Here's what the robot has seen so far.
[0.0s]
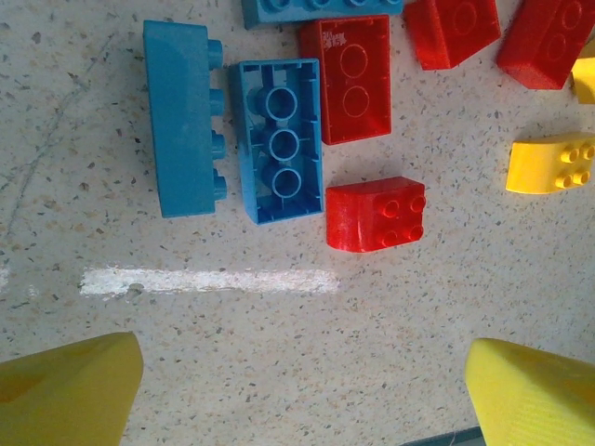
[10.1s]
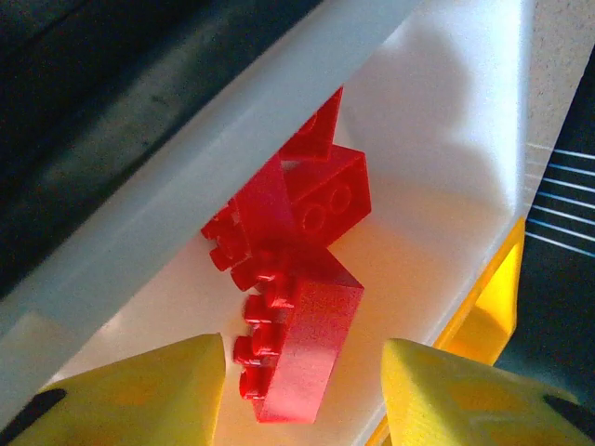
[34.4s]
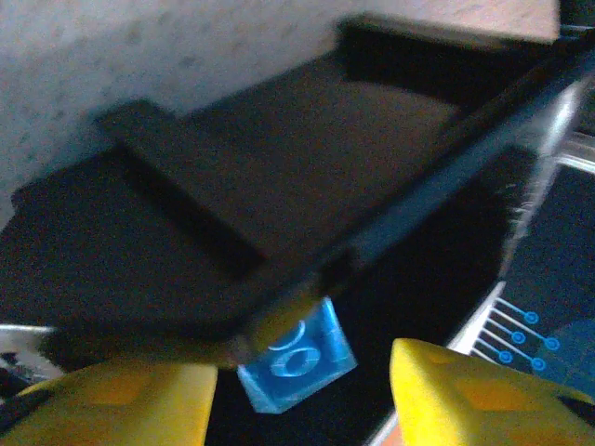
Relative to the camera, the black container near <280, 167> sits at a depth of 76 millimeters.
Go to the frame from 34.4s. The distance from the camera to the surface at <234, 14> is 103 millimeters.
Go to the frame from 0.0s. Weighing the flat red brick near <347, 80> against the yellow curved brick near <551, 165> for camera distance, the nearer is the flat red brick.
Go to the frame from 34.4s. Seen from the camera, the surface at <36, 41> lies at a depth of 76 millimeters.
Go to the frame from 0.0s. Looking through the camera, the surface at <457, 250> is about 238 millimeters away.
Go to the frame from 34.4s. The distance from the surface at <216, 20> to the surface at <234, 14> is 7 millimeters.
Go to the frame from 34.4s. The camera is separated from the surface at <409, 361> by 78 millimeters.
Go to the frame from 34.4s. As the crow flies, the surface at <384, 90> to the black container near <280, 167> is 45 millimeters.
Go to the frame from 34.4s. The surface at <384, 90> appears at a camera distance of 101 millimeters.
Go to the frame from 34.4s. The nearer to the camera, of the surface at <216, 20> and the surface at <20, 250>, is the surface at <20, 250>.
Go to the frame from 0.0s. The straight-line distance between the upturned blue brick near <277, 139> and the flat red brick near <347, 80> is 38 millimeters.
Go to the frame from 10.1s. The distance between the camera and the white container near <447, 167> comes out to 146 millimeters.
